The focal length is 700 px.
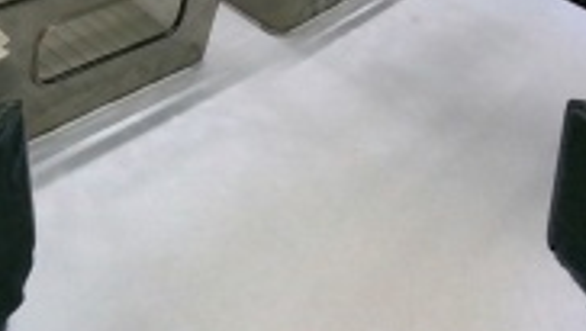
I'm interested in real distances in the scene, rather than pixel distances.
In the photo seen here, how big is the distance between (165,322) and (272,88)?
155mm

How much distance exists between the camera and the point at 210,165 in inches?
12.40

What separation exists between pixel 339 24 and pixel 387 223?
164mm

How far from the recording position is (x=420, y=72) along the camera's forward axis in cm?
42.4

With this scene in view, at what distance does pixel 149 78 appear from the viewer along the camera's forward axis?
1.094 feet

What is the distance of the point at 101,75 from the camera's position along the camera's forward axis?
0.982 ft

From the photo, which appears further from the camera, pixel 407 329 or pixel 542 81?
pixel 542 81

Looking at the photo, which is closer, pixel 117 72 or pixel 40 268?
pixel 40 268

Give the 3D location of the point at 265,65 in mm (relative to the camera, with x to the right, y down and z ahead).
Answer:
(-16, -56, 384)

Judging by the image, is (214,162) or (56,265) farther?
(214,162)

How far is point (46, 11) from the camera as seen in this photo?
24.5 centimetres

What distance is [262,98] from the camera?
36.2cm

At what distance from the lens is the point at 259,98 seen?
0.361m

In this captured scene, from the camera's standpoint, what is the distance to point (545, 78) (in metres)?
0.462

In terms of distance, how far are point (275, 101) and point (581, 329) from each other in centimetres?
17.3

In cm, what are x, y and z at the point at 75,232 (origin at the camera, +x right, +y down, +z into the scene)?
(-8.4, 2.6, 26.7)

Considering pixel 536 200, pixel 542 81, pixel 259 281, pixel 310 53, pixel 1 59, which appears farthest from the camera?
pixel 542 81

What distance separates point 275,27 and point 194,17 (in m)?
0.082

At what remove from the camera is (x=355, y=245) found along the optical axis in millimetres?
307

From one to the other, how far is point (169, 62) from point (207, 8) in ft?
0.108

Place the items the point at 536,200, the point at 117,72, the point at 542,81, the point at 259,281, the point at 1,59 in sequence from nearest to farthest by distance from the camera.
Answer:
the point at 1,59 → the point at 259,281 → the point at 117,72 → the point at 536,200 → the point at 542,81

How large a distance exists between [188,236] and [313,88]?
0.131 meters

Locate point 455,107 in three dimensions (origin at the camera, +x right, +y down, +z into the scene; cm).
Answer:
(9.2, -3.4, 40.8)
